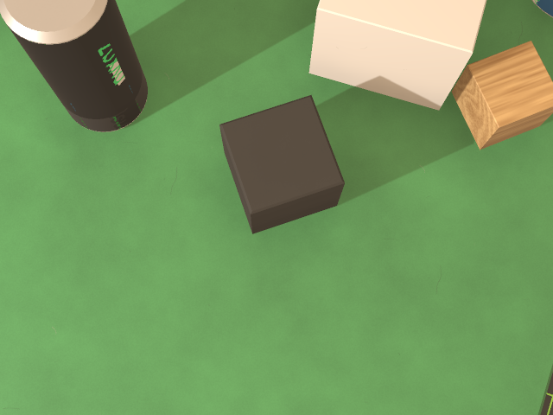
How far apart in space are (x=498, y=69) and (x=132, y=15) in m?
0.23

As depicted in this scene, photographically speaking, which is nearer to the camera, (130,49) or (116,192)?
(130,49)

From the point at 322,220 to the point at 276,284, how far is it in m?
0.05

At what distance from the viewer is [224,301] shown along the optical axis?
470mm

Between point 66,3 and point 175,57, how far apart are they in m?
0.14

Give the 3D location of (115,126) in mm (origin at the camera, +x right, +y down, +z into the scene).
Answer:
(-100, -50, 484)

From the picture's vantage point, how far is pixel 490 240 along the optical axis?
480 millimetres

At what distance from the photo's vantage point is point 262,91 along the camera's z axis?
502 mm

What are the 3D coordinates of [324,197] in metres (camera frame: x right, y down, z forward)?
(0.028, -0.006, 0.449)

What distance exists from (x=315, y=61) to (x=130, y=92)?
11.5 centimetres

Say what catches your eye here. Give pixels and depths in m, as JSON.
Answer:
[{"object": "block", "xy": [282, 163], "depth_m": 0.433}]

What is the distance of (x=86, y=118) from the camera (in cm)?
46.8

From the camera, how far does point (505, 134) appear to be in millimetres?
479

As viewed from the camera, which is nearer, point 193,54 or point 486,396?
point 486,396

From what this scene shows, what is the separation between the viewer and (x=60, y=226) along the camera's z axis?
479mm

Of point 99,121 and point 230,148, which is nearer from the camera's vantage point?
point 230,148

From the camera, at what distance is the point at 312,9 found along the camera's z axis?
51.6cm

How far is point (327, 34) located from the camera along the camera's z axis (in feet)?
1.46
